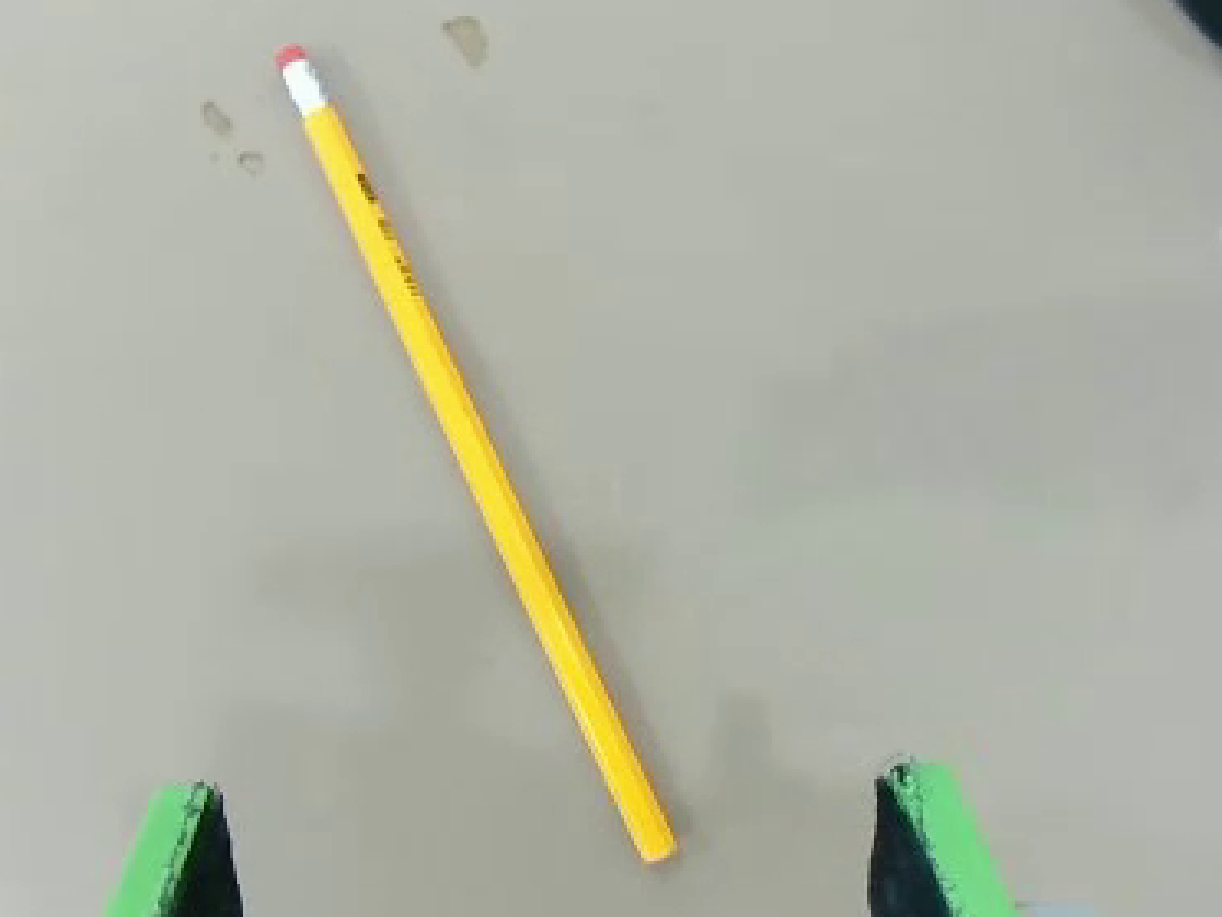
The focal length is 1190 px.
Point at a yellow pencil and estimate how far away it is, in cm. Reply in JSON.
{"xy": [471, 445], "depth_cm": 23.8}
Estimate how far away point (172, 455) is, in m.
0.251
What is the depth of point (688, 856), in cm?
23.4
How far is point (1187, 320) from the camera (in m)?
0.224
